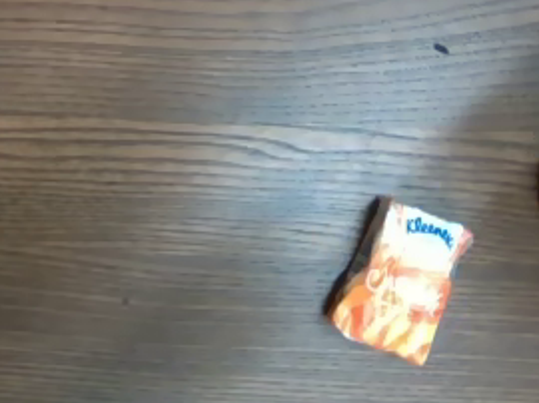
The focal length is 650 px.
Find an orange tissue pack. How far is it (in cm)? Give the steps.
Pixel: (392, 296)
Edge pixels: (373, 346), (425, 214)
Apparent size = sqrt((425 - 373)^2 + (346 - 214)^2) = 142 px
Physical size: about 7.2 cm
Depth = focal length * physical size / apparent size = 650 * 7.2 / 142 = 33.0 cm
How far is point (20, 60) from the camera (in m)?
0.347
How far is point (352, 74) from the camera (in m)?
0.354
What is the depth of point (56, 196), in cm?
34.9
